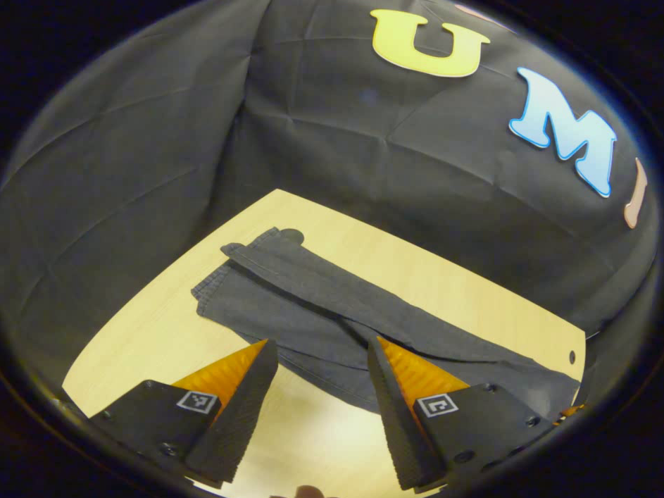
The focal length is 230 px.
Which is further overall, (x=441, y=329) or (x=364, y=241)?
(x=364, y=241)

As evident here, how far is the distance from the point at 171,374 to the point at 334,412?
255 mm

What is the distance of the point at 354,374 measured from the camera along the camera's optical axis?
29.1cm

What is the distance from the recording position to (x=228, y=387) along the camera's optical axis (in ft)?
0.235

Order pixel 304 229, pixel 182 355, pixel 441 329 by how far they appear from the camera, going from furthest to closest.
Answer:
pixel 304 229, pixel 441 329, pixel 182 355

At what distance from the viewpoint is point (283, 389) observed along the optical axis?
0.847 ft

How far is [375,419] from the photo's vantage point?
0.773 feet

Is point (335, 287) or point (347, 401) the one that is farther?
point (335, 287)

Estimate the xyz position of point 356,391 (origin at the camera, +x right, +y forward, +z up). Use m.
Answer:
(0.039, 0.269, -0.238)

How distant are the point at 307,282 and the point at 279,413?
257 mm

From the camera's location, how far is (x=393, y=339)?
1.109ft

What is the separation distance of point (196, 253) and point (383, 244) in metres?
0.423

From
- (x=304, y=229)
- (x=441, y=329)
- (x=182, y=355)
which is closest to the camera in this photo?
(x=182, y=355)

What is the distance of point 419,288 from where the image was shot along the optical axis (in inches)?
17.26

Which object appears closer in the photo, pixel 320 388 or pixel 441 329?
pixel 320 388

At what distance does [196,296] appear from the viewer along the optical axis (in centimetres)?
33.8

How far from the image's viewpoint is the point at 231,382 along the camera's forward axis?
76 millimetres

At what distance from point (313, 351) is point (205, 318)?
18.9 centimetres

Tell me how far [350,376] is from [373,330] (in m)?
0.098

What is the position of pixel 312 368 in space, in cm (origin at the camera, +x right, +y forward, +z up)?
(-2.8, 29.0, -20.0)

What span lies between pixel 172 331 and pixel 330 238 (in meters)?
0.389

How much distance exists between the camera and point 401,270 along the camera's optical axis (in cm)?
46.9

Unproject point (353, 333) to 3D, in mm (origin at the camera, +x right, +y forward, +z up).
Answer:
(36, 340, -155)
